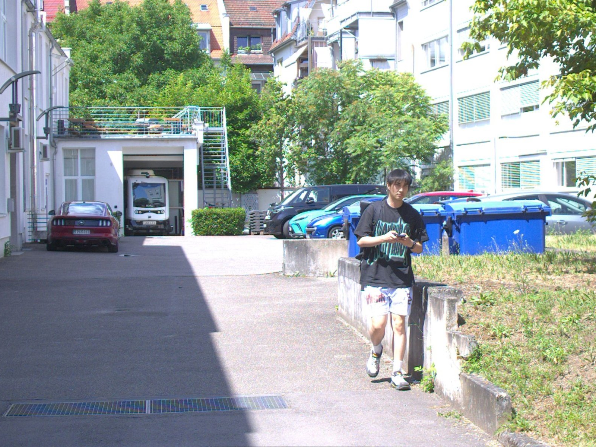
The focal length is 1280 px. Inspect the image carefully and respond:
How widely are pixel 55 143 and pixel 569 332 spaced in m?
40.1

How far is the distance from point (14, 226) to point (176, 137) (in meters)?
21.1

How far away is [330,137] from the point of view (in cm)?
6109

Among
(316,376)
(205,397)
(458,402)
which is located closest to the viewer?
(458,402)

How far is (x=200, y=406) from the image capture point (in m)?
9.79

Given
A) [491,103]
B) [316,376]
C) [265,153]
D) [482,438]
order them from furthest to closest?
1. [265,153]
2. [491,103]
3. [316,376]
4. [482,438]

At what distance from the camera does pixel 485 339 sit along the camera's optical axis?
371 inches

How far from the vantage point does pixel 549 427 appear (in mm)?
7973

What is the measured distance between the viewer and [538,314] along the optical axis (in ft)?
31.8

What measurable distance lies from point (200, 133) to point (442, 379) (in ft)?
138

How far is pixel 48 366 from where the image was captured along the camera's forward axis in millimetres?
11925

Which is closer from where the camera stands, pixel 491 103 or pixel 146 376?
pixel 146 376

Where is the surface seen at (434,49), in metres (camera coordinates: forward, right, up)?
(63.28, 6.79, 8.59)

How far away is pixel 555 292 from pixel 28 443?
457 cm

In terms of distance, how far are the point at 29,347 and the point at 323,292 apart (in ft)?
23.0

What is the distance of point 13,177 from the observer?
1206 inches

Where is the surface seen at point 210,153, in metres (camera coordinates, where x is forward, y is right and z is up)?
(56.96, -3.92, 3.11)

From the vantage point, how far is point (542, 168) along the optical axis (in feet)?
164

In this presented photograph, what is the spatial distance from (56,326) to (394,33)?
52413mm

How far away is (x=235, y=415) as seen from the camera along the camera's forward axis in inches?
373

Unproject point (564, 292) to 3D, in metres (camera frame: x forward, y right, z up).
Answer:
(10.56, 2.20, -0.57)

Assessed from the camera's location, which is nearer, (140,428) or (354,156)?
(140,428)

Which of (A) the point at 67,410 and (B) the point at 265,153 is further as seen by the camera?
(B) the point at 265,153
